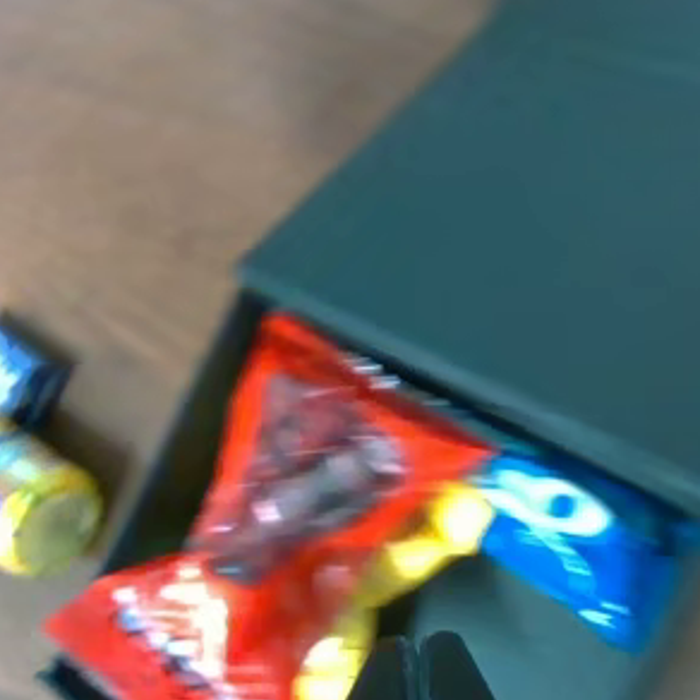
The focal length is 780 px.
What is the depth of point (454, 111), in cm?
33.8
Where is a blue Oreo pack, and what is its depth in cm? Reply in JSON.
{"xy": [583, 533], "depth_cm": 27.5}
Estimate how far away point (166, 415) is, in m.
0.410
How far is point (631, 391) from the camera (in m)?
0.243
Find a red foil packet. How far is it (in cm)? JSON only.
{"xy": [192, 629], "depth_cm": 27.9}
